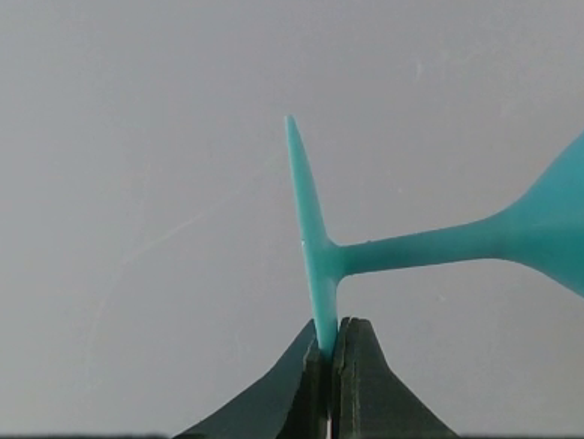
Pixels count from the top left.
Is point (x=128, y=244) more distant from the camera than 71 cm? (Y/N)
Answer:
N.
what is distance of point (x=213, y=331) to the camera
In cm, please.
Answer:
35.1
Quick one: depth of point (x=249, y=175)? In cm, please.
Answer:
37.4
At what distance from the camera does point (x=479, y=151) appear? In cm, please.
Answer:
39.9
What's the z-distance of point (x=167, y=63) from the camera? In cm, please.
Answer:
38.3
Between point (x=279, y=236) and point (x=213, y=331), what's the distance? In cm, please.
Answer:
6.9
